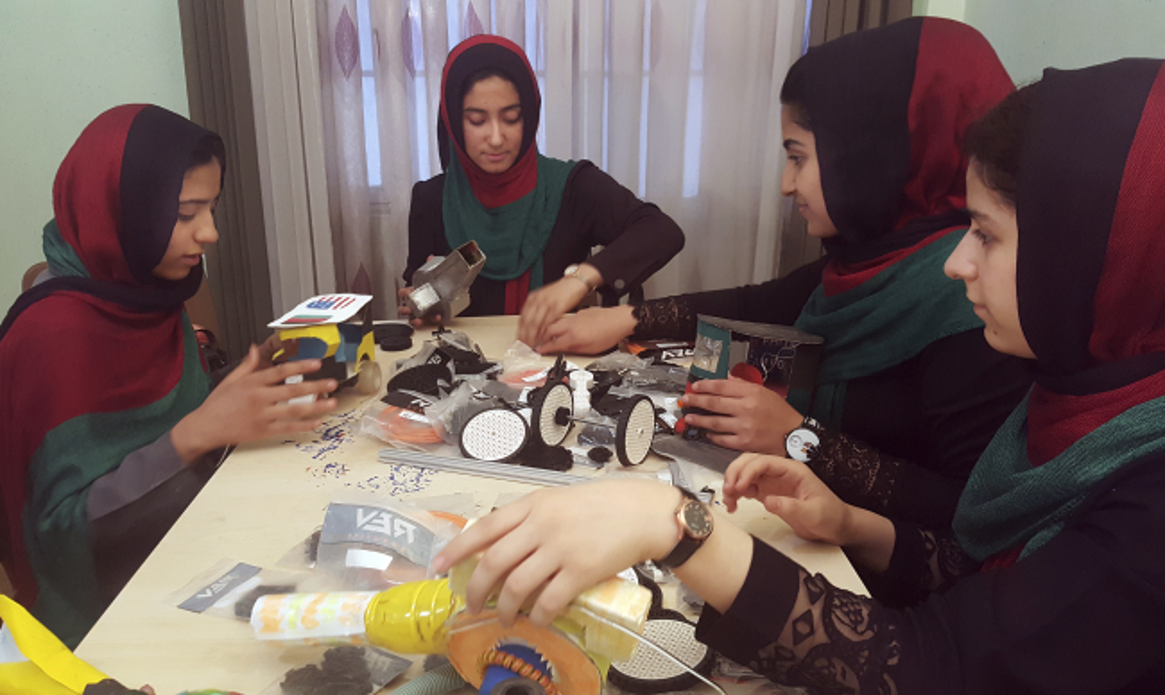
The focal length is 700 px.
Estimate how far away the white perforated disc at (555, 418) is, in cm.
94.5
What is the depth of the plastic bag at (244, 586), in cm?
67.6
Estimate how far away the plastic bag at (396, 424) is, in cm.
100.3
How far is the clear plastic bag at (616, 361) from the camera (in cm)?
129.5
